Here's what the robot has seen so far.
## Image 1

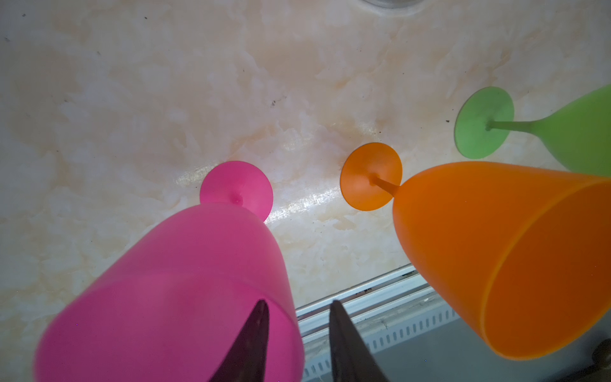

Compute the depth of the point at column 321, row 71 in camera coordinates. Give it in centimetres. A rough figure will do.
20 centimetres
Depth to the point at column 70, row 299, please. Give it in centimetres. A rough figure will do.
23 centimetres
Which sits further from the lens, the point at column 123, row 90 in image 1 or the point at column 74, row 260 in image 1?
the point at column 74, row 260 in image 1
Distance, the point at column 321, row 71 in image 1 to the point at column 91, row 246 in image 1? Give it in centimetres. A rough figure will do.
28 centimetres
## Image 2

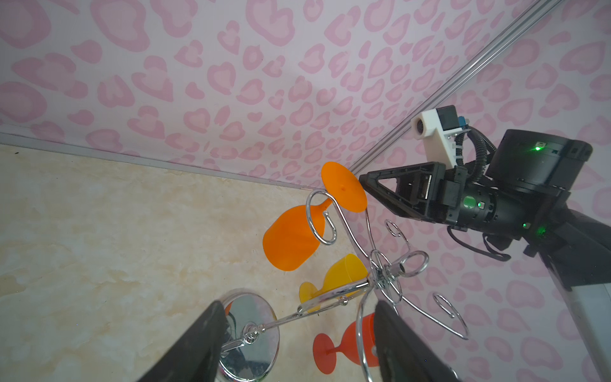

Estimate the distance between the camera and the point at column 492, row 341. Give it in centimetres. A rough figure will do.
60 centimetres
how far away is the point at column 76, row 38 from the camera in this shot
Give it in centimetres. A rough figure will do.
31 centimetres
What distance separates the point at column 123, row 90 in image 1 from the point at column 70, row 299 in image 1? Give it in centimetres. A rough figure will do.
22 centimetres
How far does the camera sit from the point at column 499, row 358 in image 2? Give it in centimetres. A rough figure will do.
59 centimetres
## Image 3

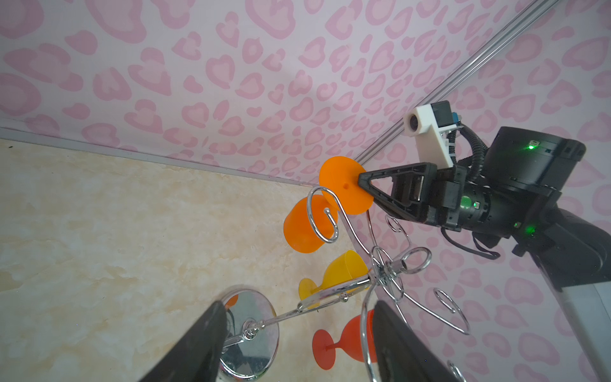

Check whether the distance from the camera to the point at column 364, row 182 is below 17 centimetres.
no
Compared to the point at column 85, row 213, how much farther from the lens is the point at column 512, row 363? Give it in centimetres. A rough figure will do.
22 centimetres
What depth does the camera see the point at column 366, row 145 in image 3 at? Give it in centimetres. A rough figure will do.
85 centimetres
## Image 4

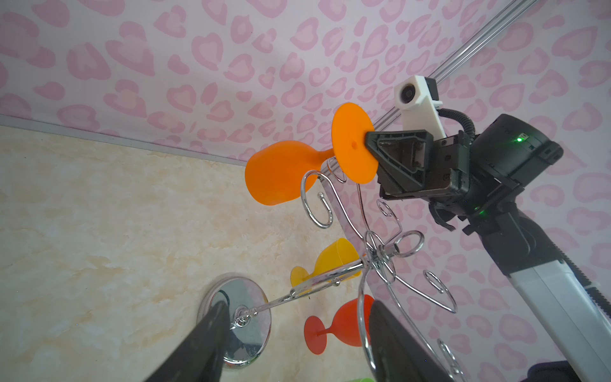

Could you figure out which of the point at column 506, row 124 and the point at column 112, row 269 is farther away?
the point at column 112, row 269
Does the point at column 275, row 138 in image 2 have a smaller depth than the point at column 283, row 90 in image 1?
no
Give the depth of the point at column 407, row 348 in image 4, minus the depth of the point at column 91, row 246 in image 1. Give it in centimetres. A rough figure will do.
-15 centimetres
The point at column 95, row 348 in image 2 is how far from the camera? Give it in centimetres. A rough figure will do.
29 centimetres
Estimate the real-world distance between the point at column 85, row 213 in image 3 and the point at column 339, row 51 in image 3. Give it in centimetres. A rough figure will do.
58 centimetres
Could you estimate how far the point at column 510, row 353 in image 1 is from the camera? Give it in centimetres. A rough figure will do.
10 centimetres
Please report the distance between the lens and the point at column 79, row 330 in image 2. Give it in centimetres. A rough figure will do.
29 centimetres
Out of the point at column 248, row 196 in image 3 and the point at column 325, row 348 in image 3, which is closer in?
the point at column 325, row 348 in image 3
